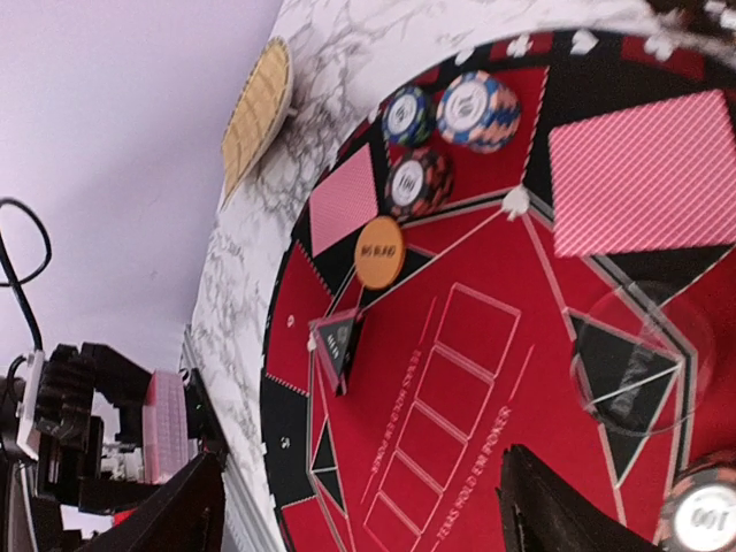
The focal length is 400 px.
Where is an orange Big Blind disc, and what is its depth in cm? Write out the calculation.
Location: (380, 250)
Endpoints: (379, 217), (379, 288)
Apparent span = 288 - 217 = 71 px
True span: about 4.8 cm
Distance from the camera = focal length * true span / apparent span = 400 * 4.8 / 71 = 27.0 cm
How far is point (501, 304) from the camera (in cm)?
18.9
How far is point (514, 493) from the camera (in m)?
0.084
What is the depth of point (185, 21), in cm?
49.2
